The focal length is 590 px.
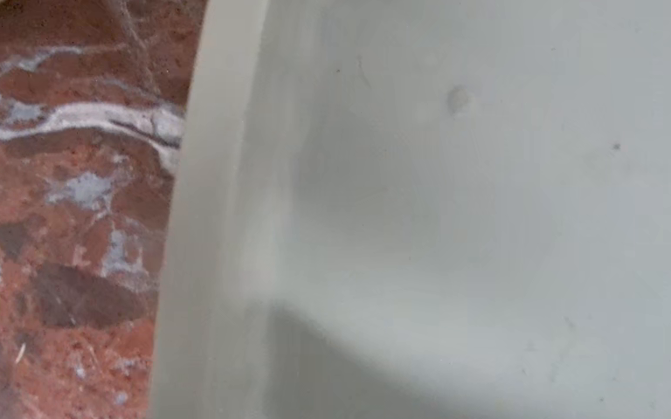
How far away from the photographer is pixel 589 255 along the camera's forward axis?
6.30 inches

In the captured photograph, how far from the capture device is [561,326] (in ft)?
0.52

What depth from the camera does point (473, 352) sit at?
0.15m

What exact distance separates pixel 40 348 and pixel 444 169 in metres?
0.11

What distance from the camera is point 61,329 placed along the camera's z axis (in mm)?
135

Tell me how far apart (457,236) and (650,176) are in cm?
4.7

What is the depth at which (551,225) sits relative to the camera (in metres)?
0.16

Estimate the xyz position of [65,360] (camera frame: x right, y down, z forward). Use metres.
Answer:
(-0.066, 0.035, 0.135)

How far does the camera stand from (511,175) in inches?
6.12

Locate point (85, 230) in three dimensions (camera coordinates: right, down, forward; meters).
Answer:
(-0.061, 0.005, 0.135)

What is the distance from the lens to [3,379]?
5.19 inches

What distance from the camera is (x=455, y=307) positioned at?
0.506ft

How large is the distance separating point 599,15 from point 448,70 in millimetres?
37

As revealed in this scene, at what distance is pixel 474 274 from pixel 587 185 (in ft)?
0.11

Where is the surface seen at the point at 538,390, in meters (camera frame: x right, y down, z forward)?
(0.045, 0.040, 0.159)

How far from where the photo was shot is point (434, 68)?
0.496 ft
